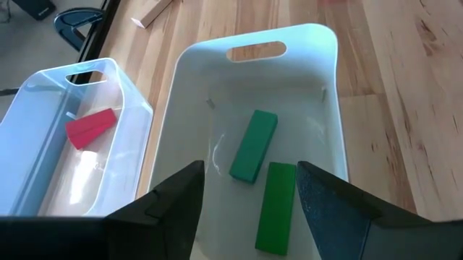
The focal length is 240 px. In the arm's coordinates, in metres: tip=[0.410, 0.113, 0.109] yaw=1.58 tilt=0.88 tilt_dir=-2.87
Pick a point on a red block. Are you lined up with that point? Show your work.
Red block: at (90, 126)
Going straight down, the gripper lands at: (284, 211)
Gap right in the image ≈ -0.241 m
Gap up in the image ≈ 0.118 m
Image right, in the arm's axes = (cos(yaw), sin(yaw)) = (cos(1.58), sin(1.58)) = (-0.009, 1.000)
Image up, in the arm's axes = (-sin(yaw), cos(yaw)) = (-1.000, -0.009)
Move = gap right × image right + gap up × image up = -0.241 × (-0.009, 1.000) + 0.118 × (-1.000, -0.009) = (-0.116, -0.242) m
New position = tip + move = (0.410, 0.113) + (-0.116, -0.242) = (0.294, -0.129) m
Length of the move = √((-0.116)² + (-0.242)²) = 0.268 m
Lined up (within 0.02 m)? 0.268 ≥ 0.02, so no
